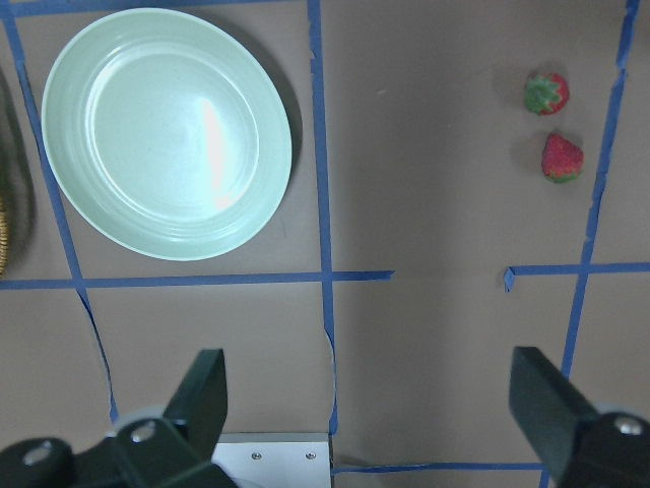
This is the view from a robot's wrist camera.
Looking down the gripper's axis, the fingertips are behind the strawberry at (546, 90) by 8.8 in.
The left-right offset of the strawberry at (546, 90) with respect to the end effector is 5.6 in to the right.
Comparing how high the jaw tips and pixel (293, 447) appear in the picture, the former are higher.
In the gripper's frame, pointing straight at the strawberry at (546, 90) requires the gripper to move up.
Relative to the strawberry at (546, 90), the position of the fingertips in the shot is lower.
